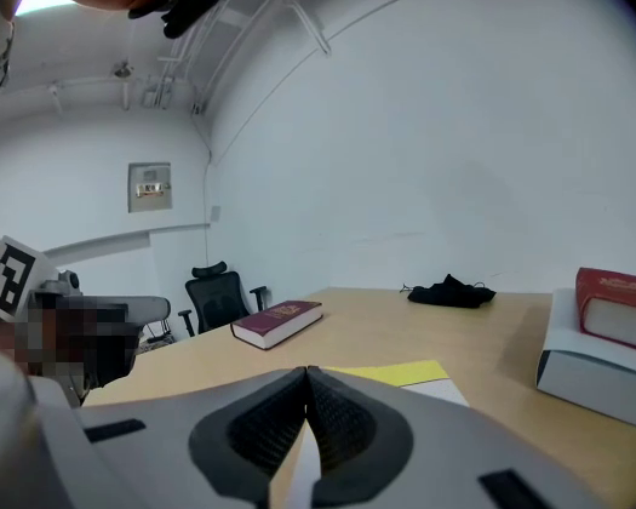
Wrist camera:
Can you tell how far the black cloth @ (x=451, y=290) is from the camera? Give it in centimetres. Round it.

49

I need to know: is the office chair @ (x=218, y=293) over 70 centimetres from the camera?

Yes

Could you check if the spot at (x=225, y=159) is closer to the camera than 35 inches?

No

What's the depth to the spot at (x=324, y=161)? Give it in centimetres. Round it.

87

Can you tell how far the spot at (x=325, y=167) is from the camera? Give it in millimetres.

867

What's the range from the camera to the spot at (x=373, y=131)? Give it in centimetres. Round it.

68

